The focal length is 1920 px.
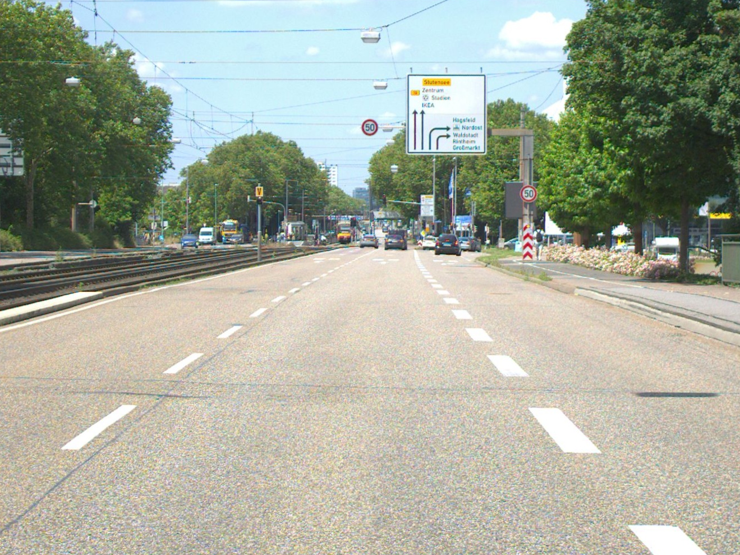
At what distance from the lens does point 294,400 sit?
16.4m

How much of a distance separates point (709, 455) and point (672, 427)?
1.80m

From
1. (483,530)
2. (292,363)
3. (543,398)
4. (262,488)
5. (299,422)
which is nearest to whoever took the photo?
(483,530)

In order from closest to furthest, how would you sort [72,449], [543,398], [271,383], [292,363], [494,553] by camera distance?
[494,553] → [72,449] → [543,398] → [271,383] → [292,363]

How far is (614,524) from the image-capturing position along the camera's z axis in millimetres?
9800

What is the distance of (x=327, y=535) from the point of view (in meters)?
9.34

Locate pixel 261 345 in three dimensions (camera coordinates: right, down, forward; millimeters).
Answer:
(-1309, 822, 23285)

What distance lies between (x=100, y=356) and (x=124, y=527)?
11427 mm

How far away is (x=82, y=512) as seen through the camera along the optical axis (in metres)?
10.1

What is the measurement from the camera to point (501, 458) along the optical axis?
12.8 m

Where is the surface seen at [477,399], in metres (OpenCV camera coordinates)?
(0.92, 1.05, 16.60)

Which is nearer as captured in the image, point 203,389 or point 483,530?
point 483,530

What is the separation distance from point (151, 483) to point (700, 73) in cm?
3688

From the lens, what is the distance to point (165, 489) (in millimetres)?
10957

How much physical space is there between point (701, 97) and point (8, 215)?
16.3m

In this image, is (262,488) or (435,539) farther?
(262,488)

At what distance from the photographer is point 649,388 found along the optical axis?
57.9 feet

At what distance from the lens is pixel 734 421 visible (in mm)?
14819

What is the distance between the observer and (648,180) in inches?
2358

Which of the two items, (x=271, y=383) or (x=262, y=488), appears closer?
(x=262, y=488)

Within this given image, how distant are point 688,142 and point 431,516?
133 ft

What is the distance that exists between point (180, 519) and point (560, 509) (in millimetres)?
2070

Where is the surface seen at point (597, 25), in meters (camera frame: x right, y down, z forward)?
(6.17, -6.80, 52.13)
